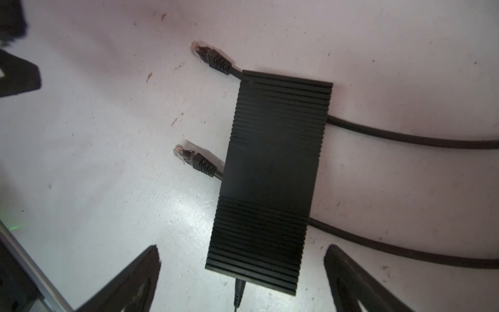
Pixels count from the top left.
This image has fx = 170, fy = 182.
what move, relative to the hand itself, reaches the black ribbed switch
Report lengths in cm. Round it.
Right by 3 centimeters, up by 2 centimeters, forward by 5 centimeters.

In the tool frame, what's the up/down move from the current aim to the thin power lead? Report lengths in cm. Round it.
Down by 7 centimeters.

